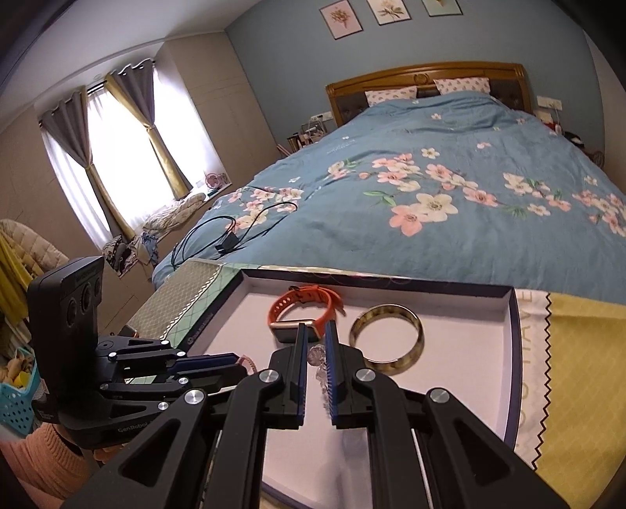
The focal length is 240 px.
What depth does the camera see the surface at (135, 157) at? [meters] No need to be exact. Leave out the unit.

1.7

Tell me the distance from the camera to the surface at (364, 242). [meters] No need to be exact. Leave out the unit.

0.4

Tell me the distance from the viewpoint to the surface at (324, 86). [meters] No need to be exact. Leave out the unit.

1.8

How far does the surface at (336, 104) lie from the point of view of this shot? [meters] No need to be exact. Leave out the unit.

1.9

Depth estimate for the surface at (388, 122), please. [meters] No need to be exact. Leave out the unit.

1.3

